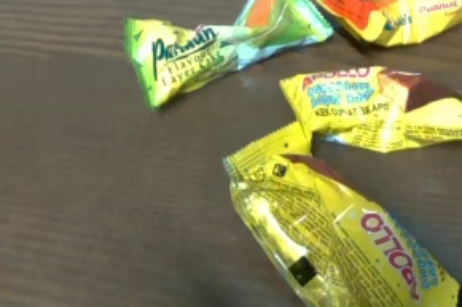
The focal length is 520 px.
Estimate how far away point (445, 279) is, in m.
0.21
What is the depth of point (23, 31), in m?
0.36
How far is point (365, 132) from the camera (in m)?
0.27
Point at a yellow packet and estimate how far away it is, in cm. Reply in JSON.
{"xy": [368, 279], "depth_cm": 19.9}
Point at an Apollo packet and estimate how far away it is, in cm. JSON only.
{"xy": [411, 3], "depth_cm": 31.1}
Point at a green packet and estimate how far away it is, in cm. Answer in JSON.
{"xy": [180, 56], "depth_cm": 29.3}
